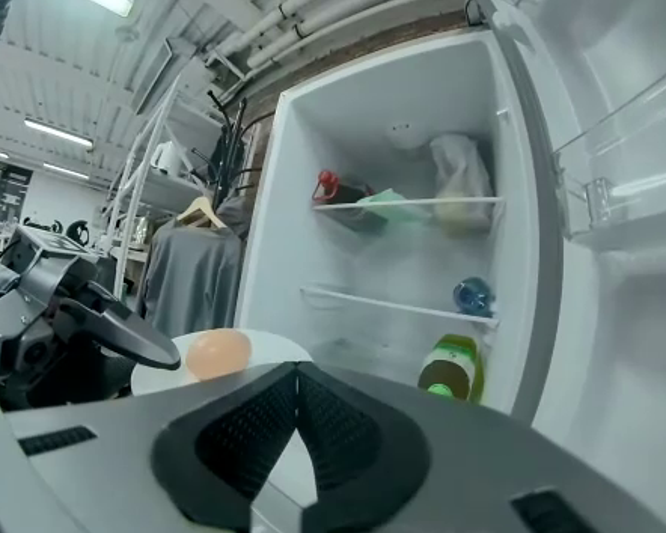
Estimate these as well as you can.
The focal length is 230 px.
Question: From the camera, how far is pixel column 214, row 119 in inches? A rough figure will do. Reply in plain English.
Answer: Somewhere near 43 in.

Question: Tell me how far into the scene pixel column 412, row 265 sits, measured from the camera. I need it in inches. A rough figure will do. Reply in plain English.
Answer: Somewhere near 27 in.

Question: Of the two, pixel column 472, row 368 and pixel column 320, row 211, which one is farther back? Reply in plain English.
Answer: That would be pixel column 320, row 211.

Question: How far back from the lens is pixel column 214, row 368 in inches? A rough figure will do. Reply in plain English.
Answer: About 6 in from the camera.

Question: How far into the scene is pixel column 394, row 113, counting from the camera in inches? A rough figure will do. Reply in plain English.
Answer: 17 in from the camera.

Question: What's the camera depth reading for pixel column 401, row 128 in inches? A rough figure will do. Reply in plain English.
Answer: The depth is 19 in.

